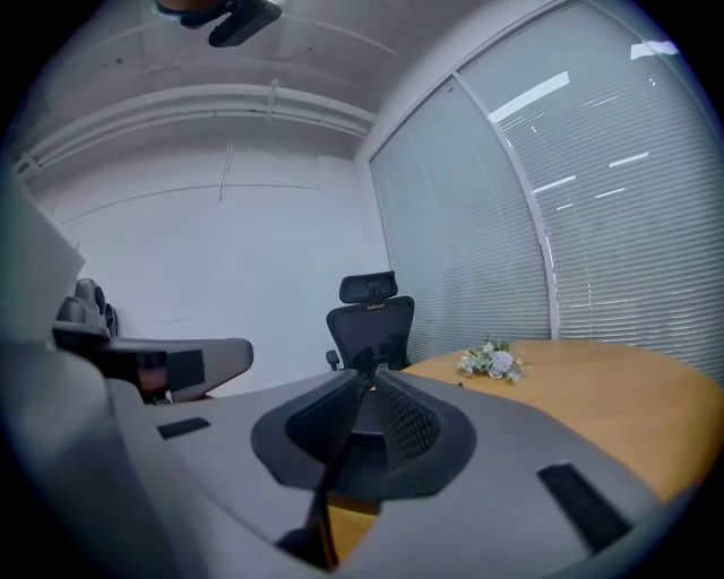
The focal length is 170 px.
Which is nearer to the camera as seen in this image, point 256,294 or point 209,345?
point 209,345

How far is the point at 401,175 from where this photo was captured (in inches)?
48.03

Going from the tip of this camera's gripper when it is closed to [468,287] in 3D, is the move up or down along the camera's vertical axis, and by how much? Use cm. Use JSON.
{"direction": "up", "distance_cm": 5.5}

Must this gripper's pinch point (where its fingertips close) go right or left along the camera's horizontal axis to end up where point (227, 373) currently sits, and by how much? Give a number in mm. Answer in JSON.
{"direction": "left", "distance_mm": 94}

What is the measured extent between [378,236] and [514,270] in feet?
3.66

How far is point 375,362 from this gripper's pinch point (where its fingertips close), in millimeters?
936

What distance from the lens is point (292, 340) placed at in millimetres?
1242

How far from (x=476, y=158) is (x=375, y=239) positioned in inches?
41.10

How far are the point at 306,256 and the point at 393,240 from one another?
74.4cm

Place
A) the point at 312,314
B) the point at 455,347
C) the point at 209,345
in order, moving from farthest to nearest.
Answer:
the point at 312,314 → the point at 455,347 → the point at 209,345

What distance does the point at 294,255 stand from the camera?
1328mm

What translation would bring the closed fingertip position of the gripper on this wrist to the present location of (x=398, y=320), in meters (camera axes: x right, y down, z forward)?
(0.206, 0.138, 0.874)

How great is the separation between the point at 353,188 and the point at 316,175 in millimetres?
416

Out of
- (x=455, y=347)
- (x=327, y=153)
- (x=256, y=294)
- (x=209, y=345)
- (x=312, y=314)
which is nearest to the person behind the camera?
(x=209, y=345)

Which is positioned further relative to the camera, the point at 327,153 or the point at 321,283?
the point at 327,153

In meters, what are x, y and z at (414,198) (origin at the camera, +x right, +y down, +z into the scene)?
(0.367, -0.661, 1.150)

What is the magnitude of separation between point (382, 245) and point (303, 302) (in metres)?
0.83

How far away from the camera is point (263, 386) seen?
3.586ft

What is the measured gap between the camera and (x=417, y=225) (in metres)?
1.16

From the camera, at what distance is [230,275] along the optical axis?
1.08 m

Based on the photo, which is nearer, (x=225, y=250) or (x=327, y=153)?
(x=225, y=250)

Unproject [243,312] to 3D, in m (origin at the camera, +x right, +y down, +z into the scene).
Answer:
(-0.890, 0.181, 1.100)

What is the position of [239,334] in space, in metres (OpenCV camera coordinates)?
(-0.919, 0.338, 1.067)

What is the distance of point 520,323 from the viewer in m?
0.65

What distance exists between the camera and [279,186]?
52.12 inches

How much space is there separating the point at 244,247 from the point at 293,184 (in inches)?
29.06

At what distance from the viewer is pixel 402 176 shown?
1216 mm
